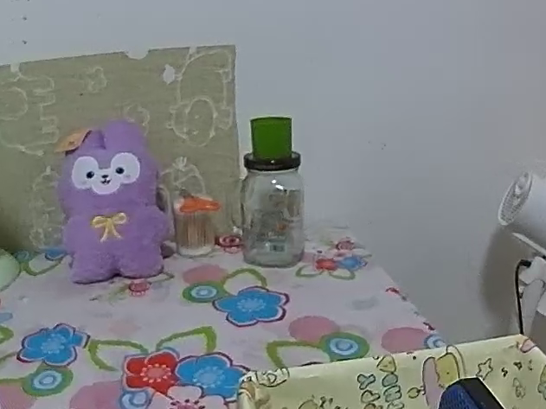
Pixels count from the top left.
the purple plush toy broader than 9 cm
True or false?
true
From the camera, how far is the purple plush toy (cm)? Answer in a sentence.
The camera sees the purple plush toy at a depth of 65.8 cm.
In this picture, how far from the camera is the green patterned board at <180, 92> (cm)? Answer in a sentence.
The distance from the camera to the green patterned board at <180, 92> comes out to 74.7 cm.
